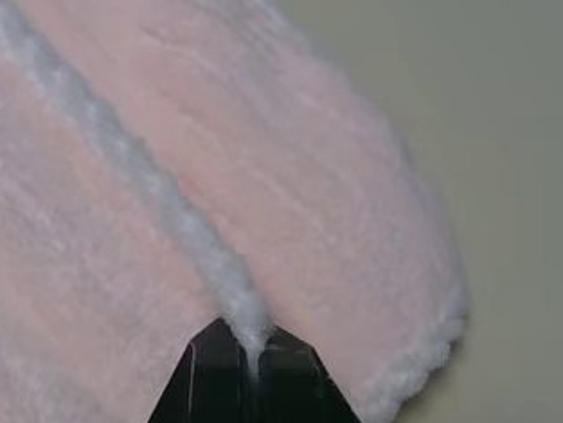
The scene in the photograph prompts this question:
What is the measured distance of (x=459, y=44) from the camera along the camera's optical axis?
9.24 inches

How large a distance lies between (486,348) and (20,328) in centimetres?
11.3

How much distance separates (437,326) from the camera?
180 mm

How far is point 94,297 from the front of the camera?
144mm

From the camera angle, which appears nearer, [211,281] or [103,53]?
[211,281]

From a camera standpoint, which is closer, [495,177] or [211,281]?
[211,281]

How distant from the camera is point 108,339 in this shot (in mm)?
140

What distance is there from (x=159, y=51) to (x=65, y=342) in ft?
0.336

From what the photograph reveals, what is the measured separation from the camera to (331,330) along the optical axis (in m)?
0.176

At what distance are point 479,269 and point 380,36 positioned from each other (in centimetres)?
8.0

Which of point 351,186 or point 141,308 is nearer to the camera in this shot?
point 141,308

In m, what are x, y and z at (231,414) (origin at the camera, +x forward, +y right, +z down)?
(0.096, -0.007, 0.028)

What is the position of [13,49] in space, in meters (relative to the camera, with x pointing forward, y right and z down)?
(0.169, -0.065, -0.039)

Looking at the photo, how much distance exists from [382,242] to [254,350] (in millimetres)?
80

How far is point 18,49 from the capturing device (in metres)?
0.169

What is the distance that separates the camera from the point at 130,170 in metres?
0.157

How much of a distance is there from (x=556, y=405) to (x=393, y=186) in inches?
2.70

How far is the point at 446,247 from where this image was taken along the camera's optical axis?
0.196m

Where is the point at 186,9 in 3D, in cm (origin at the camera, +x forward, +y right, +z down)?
(22.1, -2.9, -6.1)

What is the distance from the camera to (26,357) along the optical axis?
13.8cm

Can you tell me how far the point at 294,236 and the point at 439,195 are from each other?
0.147ft
